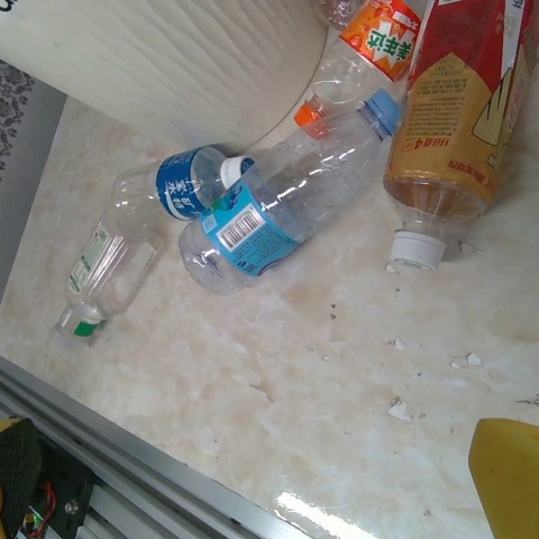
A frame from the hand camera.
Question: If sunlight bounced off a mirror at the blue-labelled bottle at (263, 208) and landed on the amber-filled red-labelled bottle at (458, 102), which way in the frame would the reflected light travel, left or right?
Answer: Right

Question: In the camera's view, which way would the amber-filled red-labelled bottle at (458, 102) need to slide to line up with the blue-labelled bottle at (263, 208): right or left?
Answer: Left

